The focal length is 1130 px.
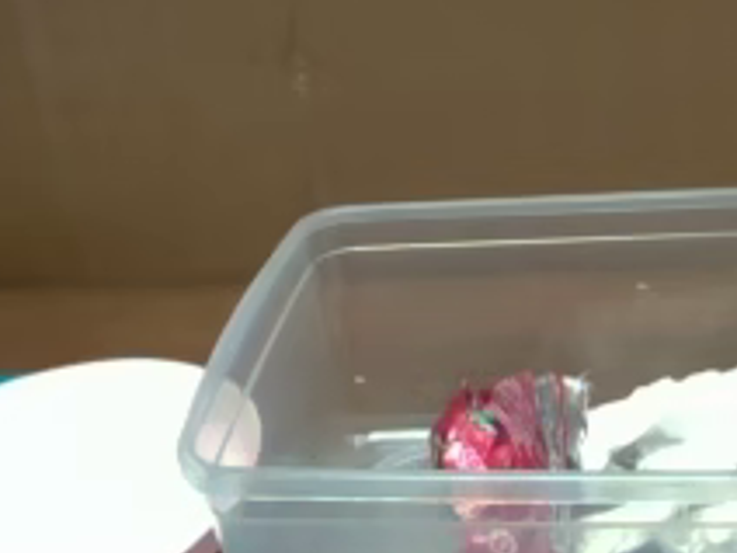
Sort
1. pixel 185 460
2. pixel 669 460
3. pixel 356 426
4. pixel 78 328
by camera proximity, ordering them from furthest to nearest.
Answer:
pixel 78 328, pixel 356 426, pixel 669 460, pixel 185 460

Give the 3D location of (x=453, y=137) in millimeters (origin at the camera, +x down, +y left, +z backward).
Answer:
(-74, -46, -605)

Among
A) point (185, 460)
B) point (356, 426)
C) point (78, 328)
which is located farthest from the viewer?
point (78, 328)

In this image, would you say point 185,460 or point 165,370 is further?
point 165,370

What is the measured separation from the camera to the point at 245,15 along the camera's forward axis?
23.48 inches

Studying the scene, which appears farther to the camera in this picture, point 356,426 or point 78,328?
point 78,328

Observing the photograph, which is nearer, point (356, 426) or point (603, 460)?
point (603, 460)

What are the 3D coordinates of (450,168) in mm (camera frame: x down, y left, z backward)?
(-58, -45, -613)

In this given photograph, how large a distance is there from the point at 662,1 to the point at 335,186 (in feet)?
0.65

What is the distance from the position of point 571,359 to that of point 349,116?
221 millimetres

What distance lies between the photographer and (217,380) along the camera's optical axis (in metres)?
0.32

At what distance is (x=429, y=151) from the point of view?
0.61 meters

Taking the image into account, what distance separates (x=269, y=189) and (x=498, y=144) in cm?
13.1

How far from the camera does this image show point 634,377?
0.45 metres

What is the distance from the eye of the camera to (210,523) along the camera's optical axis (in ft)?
1.29

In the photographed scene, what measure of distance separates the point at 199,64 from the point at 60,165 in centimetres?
10.7

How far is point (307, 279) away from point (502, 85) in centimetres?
23.2

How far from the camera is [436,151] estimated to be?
609 mm

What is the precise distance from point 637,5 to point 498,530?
14.27 inches

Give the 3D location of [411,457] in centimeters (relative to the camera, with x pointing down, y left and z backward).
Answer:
(7.2, -1.8, -44.8)

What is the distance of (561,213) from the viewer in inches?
16.46

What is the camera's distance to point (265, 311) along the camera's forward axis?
360mm

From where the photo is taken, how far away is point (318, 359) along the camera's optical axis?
41.7 cm
